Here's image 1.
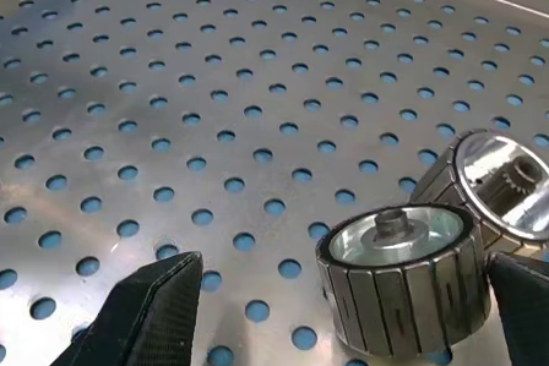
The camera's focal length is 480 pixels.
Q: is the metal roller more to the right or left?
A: Right.
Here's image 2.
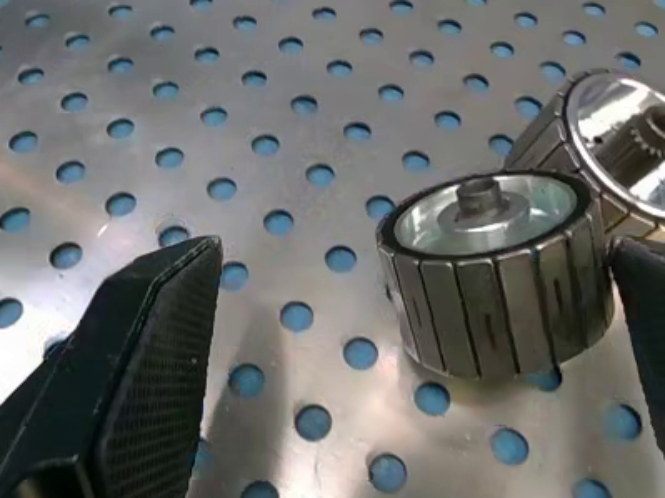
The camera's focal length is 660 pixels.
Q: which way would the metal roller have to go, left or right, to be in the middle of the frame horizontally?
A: Left.
